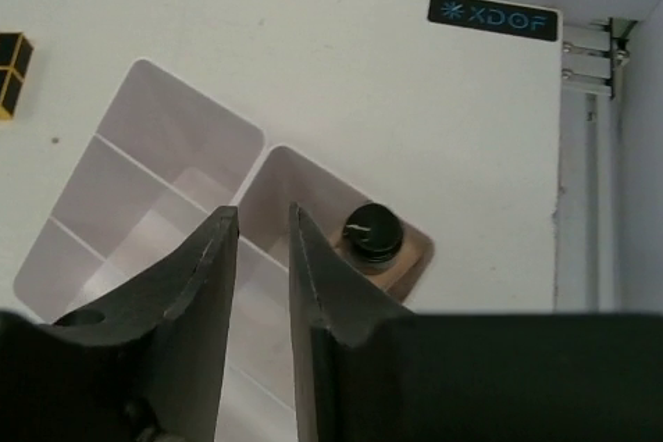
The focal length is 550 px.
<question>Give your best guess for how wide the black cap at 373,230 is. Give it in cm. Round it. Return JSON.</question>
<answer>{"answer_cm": 2}</answer>
